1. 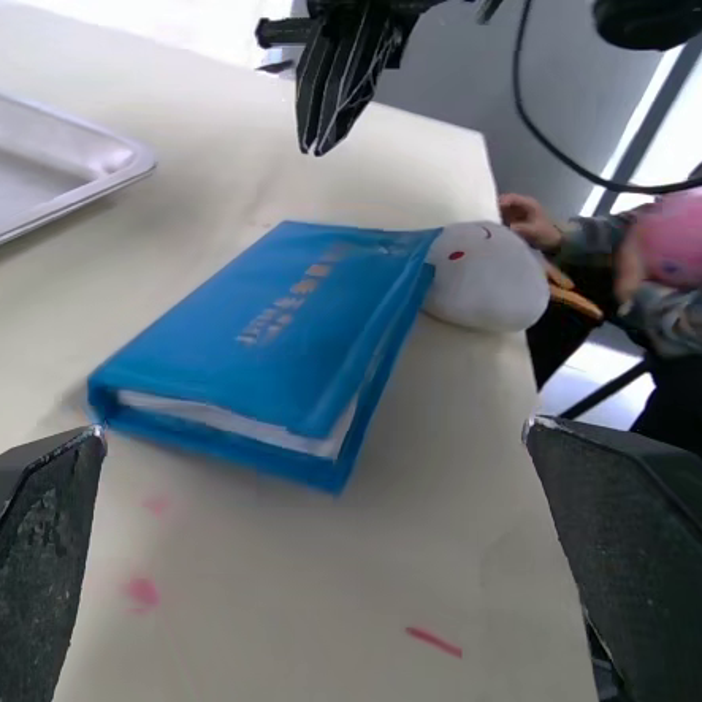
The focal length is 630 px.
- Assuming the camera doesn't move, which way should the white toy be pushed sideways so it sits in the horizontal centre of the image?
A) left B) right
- A
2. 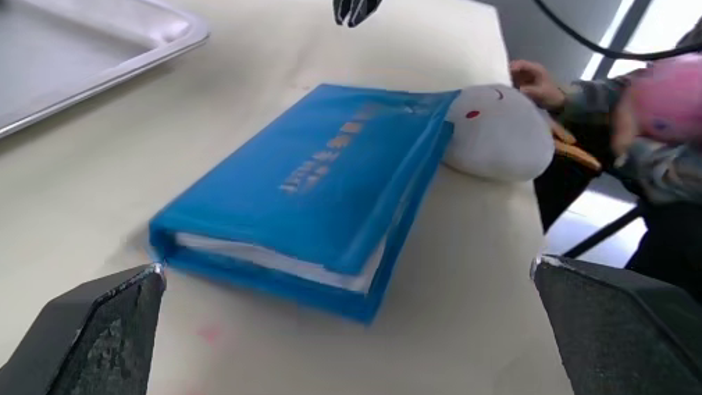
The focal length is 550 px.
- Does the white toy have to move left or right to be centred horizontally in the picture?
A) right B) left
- B
